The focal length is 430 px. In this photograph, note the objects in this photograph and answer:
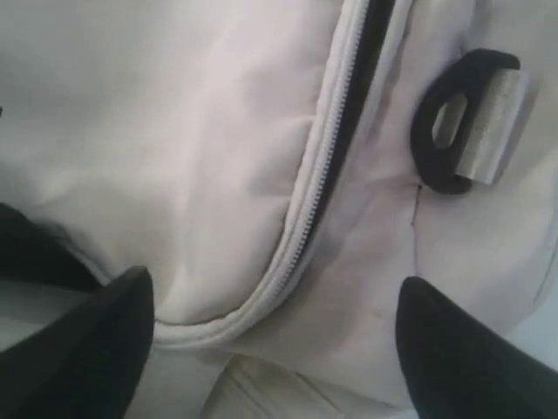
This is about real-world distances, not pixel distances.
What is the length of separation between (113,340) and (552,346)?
0.28m

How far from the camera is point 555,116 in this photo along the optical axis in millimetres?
171

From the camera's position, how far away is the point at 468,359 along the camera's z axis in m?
0.08

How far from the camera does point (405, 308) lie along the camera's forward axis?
0.367 feet

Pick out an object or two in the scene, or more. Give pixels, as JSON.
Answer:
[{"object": "buckle", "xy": [488, 122]}]

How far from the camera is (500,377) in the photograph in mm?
73

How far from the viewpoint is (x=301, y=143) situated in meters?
0.14

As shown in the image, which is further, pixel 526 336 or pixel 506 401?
pixel 526 336

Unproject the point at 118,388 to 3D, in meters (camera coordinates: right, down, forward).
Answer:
(-0.036, 0.044, 0.097)

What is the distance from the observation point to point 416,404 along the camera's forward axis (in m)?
0.10

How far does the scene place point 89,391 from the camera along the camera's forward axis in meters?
0.08

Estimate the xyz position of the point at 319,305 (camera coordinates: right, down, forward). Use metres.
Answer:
(0.016, 0.044, 0.163)

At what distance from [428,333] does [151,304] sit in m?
0.07

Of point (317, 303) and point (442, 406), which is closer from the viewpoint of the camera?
point (442, 406)

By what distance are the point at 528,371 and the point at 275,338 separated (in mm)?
102

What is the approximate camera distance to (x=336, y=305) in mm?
163

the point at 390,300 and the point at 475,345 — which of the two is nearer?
the point at 475,345

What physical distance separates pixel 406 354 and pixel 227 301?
0.06m
